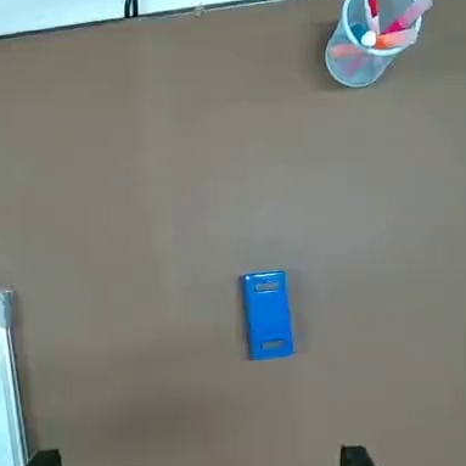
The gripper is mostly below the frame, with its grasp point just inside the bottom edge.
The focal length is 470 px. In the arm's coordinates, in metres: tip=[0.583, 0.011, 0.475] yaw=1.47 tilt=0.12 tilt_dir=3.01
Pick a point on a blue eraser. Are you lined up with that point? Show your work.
Blue eraser: pixel (267, 302)
Spot straight below the gripper: (225, 329)
Offset right in the image ≈ 0.053 m
Offset up in the image ≈ 0.035 m
Image right, in the arm's axes = (cos(yaw), sin(yaw)) = (cos(1.47), sin(1.47)) = (0.101, 0.995)
Image up, in the arm's axes = (-sin(yaw), cos(yaw)) = (-0.995, 0.101)
Move = offset right · image right + offset up · image up = 0.053 · (0.101, 0.995) + 0.035 · (-0.995, 0.101) = (-0.029, 0.056) m
New position = tip + move = (0.583, 0.011) + (-0.029, 0.056) = (0.554, 0.067) m
Length of the move = √((-0.029)² + 0.056²) = 0.063 m
Lined up (within 0.02 m)? 0.063 ≥ 0.02, so no
